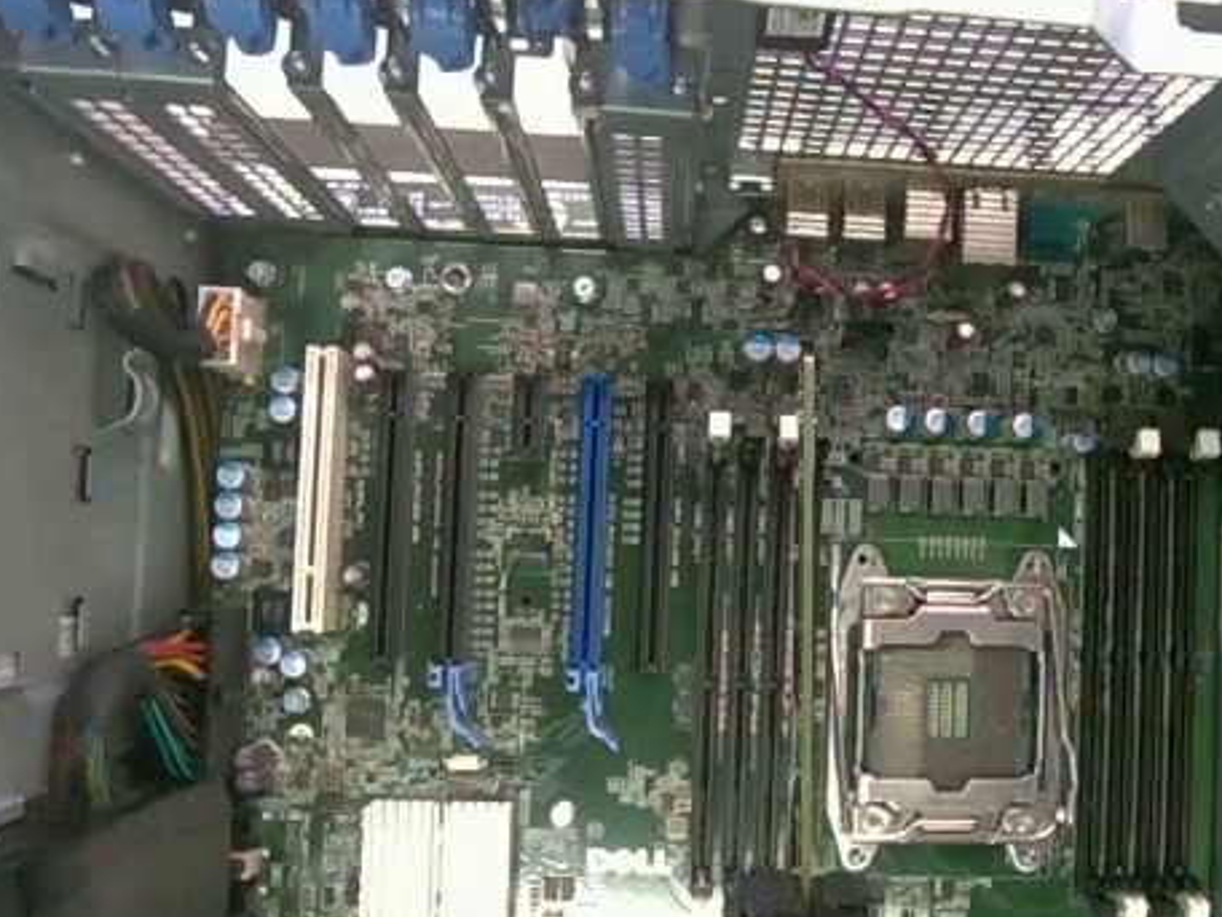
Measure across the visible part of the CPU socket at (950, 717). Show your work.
Real span ≈ 8.3 cm
Edges: (949, 842), (953, 579)
Apparent span = √((953 − 949)² + (842 − 579)²) = 263 px
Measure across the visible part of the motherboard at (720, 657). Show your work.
Real span ≈ 30.3 cm
Edges: (251, 675), (1213, 639)
Apparent span = √((1213 − 251)² + (675 − 639)²) = 963 px
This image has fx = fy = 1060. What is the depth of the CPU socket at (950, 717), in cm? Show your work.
Distance from the camera = focal length × real span ÷ apparent span = 1060 × 8.3 ÷ 263 = 33.5 cm
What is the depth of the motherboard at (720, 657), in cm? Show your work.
Distance from the camera = focal length × real span ÷ apparent span = 1060 × 30.3 ÷ 963 = 33.4 cm
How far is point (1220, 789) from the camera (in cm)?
34.4
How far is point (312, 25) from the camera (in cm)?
21.4
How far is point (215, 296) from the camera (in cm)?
30.3
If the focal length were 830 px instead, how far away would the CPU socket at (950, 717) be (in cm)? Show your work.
Distance from the camera = focal length × real span ÷ apparent span = 830 × 8.3 ÷ 263 = 26.2 cm
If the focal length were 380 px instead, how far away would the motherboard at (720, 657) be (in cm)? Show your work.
Distance from the camera = focal length × real span ÷ apparent span = 380 × 30.3 ÷ 963 = 12.0 cm
